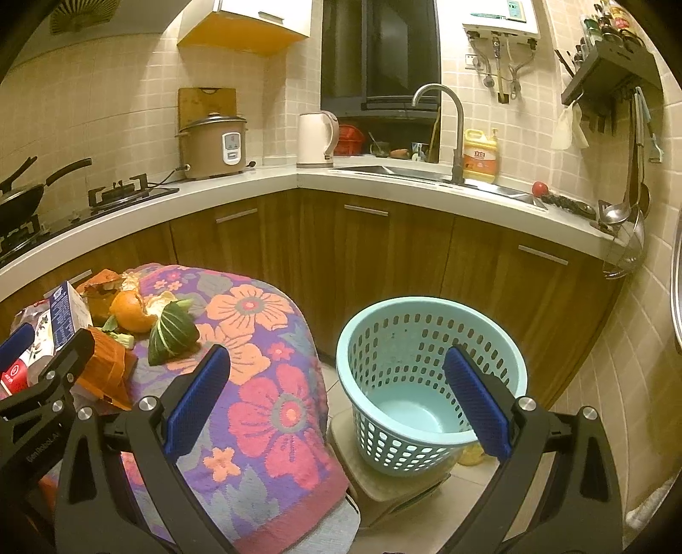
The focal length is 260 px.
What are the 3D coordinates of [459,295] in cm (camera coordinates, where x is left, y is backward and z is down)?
(-33.0, -67.6, 5.1)

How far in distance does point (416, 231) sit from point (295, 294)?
1.830 feet

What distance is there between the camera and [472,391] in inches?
3.16

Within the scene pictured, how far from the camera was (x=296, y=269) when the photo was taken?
39.22 inches

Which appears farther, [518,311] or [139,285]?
[518,311]

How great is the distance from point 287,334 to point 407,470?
304 mm

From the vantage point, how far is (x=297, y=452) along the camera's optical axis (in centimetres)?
16.4

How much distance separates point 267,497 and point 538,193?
115.0cm

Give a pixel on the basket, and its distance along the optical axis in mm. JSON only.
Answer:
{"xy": [430, 383], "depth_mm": 490}

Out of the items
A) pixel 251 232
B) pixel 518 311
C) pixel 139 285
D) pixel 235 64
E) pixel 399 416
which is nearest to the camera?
pixel 139 285

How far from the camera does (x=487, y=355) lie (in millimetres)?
376

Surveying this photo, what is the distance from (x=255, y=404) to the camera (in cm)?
19.7

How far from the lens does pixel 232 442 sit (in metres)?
0.162

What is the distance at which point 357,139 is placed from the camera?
4.123 ft

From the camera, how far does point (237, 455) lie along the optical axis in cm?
15.3

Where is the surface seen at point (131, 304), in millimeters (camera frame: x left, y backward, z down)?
(252, -241, 32)

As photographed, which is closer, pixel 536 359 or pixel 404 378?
pixel 404 378

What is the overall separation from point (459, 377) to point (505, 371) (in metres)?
0.325
